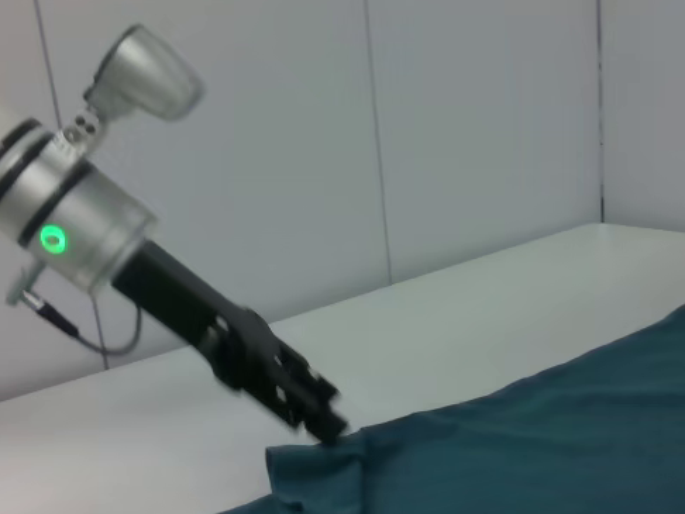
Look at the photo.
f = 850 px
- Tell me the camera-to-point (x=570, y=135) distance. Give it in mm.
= 1183
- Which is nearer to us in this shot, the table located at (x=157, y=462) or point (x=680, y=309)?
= table located at (x=157, y=462)
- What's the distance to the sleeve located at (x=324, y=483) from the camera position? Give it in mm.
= 583
